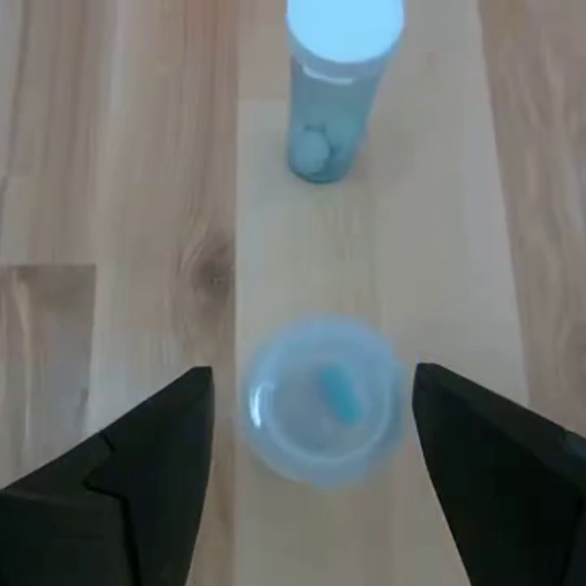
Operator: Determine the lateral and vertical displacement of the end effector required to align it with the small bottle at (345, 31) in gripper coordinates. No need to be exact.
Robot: right by 0.01 m, up by 0.07 m
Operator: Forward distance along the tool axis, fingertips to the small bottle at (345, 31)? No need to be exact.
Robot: approximately 0.03 m
